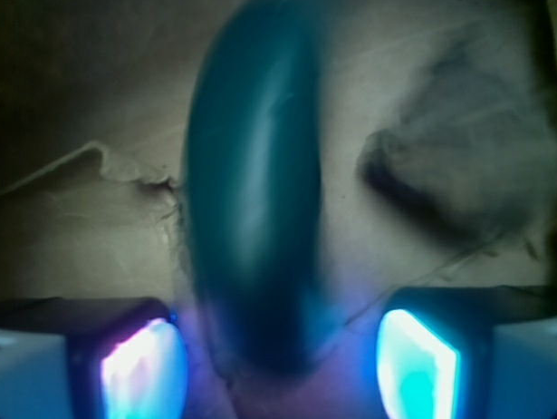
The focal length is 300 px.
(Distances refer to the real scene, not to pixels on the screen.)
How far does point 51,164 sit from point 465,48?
0.119 metres

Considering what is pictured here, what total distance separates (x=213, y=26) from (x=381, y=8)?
0.164ft

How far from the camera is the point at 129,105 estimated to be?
0.075 meters

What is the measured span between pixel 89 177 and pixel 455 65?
10.3 cm

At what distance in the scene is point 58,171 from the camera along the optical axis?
0.069 m

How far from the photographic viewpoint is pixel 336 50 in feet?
0.274

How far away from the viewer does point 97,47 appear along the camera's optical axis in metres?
0.071

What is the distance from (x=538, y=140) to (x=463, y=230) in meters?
0.037

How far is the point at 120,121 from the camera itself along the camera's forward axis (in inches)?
2.95

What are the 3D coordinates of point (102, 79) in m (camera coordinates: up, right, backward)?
(0.034, -0.045, -0.073)

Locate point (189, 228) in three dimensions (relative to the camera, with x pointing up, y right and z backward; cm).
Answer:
(-0.5, -2.1, -7.0)

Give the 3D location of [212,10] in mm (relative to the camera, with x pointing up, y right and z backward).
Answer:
(53, -17, -76)

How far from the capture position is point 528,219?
0.074 m

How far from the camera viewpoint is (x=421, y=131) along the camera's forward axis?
7.9 centimetres

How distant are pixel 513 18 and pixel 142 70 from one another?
11.6cm

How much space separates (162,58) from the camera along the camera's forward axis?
7.6 cm

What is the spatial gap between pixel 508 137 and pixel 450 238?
0.035m

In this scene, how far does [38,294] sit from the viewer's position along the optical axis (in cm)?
6.3
